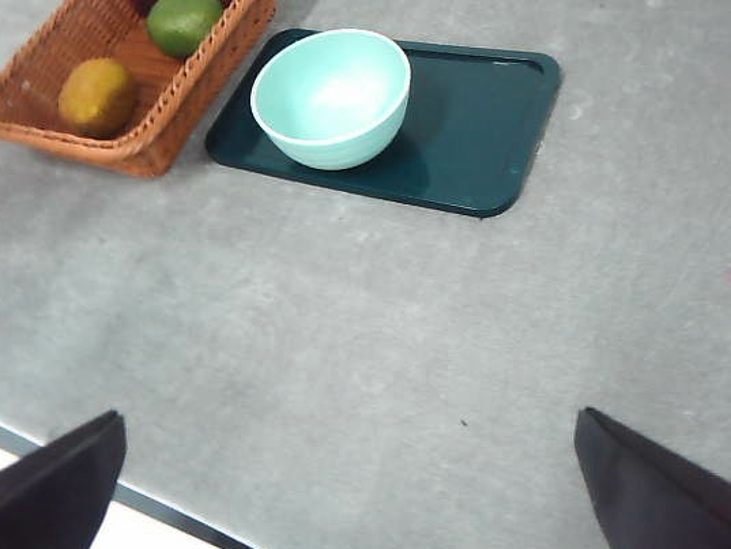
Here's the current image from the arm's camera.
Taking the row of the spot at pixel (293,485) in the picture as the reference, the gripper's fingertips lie above it.
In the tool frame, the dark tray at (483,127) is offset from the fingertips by 103mm to the right, 11mm up and 381mm forward.
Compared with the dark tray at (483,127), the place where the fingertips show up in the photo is lower.
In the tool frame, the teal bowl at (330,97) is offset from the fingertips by 16mm to the left, 31mm up and 420mm forward.
